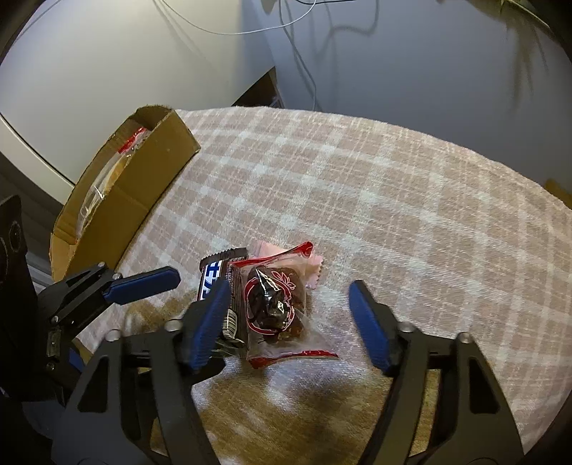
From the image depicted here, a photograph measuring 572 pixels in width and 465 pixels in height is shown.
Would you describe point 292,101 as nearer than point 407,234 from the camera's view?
No

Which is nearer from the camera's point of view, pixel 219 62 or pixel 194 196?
pixel 194 196

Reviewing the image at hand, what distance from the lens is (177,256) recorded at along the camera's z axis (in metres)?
0.18

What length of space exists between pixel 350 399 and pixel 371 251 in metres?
0.10

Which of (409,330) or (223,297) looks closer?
(409,330)

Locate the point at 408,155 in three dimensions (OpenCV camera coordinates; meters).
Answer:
(0.106, -0.063, 0.165)

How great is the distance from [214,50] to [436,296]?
0.61 m

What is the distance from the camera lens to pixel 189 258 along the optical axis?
0.18 meters

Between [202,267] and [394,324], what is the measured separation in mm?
132

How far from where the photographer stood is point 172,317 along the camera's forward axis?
15.7 centimetres

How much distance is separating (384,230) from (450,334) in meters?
0.09

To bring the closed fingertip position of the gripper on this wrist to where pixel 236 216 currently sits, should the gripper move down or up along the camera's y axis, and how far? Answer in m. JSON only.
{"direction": "up", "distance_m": 0.046}

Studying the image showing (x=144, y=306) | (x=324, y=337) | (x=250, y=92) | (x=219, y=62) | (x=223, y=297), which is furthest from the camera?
(x=250, y=92)

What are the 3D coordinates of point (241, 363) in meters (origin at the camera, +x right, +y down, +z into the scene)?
(-0.031, 0.093, 0.130)

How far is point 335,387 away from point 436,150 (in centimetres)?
20.6

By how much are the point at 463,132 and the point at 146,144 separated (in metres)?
0.71

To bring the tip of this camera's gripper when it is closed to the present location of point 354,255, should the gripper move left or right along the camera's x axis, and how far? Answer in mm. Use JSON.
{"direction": "right", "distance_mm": 46}

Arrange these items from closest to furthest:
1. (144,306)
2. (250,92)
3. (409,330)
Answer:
(409,330), (144,306), (250,92)

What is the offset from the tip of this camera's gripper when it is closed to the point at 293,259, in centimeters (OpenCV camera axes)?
(0.3, -1.8, 0.2)

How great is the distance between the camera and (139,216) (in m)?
0.21

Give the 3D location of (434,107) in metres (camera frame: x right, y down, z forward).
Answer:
(0.401, -0.325, 0.433)

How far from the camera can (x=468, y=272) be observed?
114 mm

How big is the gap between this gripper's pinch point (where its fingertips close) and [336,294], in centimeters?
3.4

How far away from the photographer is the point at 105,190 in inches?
7.06

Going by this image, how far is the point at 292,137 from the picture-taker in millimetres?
206

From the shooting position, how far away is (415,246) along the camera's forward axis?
0.14m

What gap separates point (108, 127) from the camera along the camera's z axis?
0.28 m
